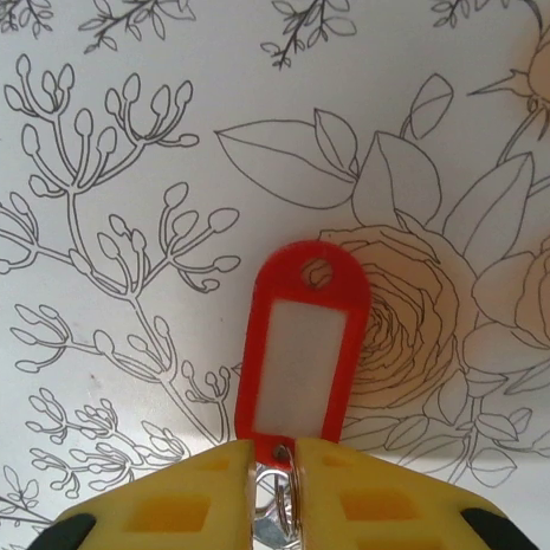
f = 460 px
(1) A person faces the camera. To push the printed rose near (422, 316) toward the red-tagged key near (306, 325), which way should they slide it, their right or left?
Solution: right
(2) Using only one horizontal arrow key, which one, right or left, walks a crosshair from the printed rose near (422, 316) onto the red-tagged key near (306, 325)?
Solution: left
